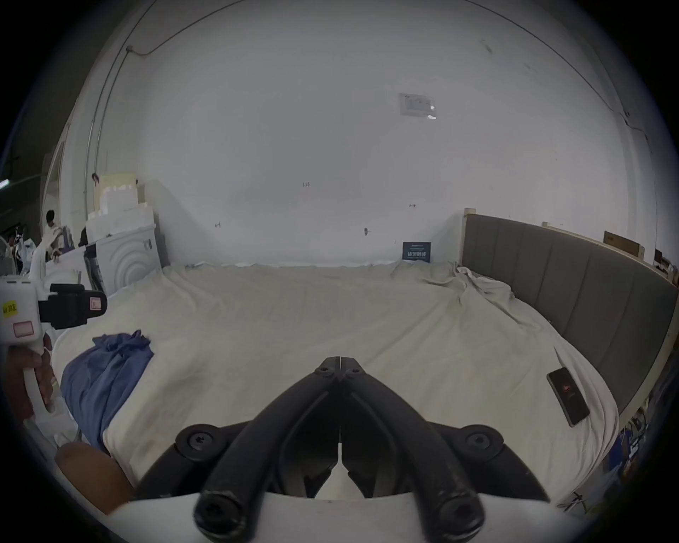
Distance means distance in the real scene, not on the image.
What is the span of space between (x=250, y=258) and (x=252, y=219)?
0.836 ft

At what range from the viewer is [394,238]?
113.0 centimetres

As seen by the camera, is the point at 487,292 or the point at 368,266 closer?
the point at 487,292

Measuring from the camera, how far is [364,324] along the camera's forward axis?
1.755ft

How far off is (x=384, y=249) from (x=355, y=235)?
186 mm

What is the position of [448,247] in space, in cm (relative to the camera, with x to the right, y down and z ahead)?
(67.2, -14.6, 111.7)

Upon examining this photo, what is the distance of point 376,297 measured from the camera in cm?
67.6

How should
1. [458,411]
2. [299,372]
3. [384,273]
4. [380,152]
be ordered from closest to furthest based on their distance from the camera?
[458,411] → [299,372] → [384,273] → [380,152]

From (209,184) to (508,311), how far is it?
1.677 meters

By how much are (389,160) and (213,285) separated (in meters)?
1.104

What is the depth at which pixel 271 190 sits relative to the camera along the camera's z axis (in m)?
1.084

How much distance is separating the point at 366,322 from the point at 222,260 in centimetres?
115.3

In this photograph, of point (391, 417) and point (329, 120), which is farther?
point (329, 120)

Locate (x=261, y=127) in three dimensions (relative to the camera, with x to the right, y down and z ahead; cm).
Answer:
(-46.9, -87.5, 95.5)

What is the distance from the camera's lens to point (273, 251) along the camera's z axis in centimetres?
120.2

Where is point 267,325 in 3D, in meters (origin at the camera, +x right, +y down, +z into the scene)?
(-0.206, 0.154, 0.540)

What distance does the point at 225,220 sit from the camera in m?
1.158

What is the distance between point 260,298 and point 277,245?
0.569 metres

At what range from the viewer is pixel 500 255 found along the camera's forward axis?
2.132 ft

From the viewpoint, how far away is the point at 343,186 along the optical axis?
41.60 inches

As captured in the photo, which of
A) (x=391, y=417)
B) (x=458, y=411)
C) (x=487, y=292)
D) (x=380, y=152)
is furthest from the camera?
(x=380, y=152)

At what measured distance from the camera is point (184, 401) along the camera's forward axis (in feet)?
0.877

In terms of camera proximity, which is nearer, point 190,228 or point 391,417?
point 391,417
